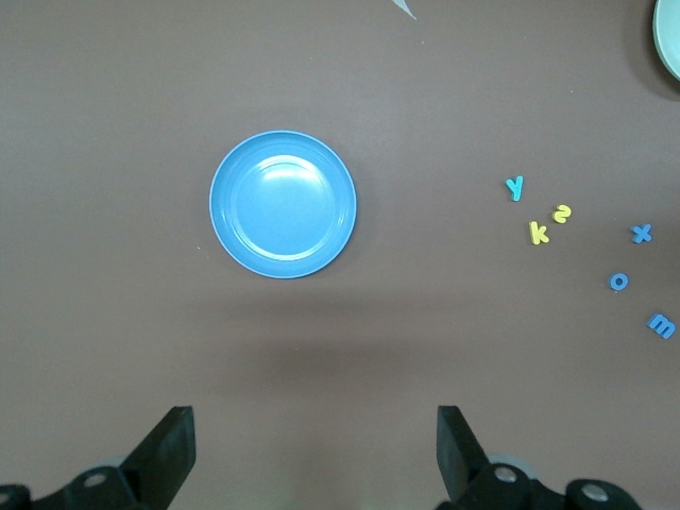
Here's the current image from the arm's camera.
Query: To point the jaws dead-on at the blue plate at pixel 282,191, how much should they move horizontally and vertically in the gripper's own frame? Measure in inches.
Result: left 3, then up 5
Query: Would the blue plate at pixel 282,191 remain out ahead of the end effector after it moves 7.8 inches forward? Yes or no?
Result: yes
